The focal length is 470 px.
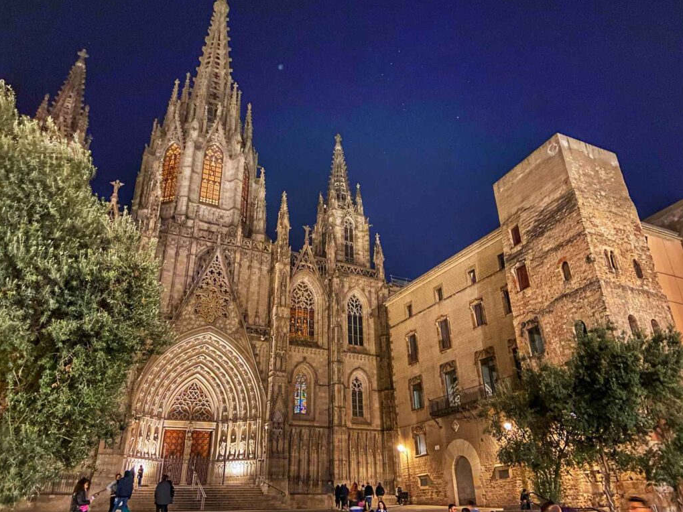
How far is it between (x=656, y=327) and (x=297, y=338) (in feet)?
60.7

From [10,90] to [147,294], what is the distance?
6080 mm

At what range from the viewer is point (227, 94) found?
3876 centimetres

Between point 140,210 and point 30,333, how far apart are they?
71.8 feet

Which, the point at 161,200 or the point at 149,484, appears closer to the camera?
the point at 149,484

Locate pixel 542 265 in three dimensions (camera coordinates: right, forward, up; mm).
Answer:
(8020, 18865, -389)

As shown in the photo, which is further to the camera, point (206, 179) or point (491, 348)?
point (206, 179)

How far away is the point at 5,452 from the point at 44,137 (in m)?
7.15

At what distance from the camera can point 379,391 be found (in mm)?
29169

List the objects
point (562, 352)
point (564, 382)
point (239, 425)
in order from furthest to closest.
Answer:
point (239, 425), point (562, 352), point (564, 382)

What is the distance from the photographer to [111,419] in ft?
42.9

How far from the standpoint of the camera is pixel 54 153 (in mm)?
11203

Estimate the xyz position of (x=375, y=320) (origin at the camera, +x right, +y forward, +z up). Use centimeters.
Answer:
(226, 3130, -424)

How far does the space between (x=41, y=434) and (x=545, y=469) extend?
12.6 metres

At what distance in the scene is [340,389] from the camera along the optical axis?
27354mm

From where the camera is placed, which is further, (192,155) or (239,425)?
(192,155)

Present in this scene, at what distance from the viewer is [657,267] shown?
1946cm

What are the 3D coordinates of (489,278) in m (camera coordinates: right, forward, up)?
(7.11, 22.69, -1.08)

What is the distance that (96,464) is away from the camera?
19723 millimetres

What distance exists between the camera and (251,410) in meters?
25.1

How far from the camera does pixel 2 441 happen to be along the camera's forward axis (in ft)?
28.5

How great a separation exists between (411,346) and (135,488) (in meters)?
15.6

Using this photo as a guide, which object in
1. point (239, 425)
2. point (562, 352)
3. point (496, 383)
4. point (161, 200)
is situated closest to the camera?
point (562, 352)
